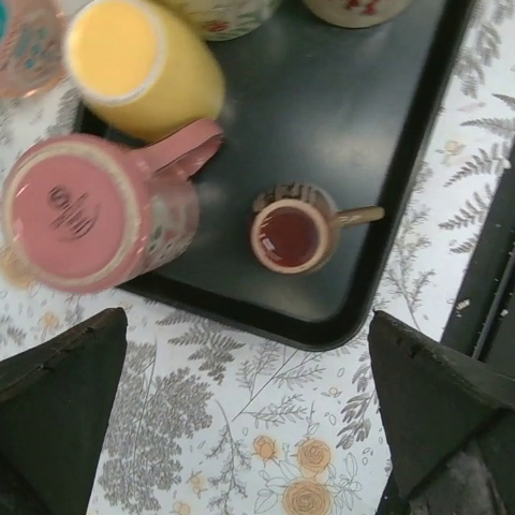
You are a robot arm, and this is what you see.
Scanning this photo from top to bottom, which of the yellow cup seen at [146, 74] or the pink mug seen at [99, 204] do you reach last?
the pink mug

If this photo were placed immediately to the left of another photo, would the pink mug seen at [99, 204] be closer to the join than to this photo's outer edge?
no

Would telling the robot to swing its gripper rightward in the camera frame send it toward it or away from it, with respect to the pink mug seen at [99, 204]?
away from it

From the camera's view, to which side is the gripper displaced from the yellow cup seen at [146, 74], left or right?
right

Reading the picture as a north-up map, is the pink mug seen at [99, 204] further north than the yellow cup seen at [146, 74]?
no

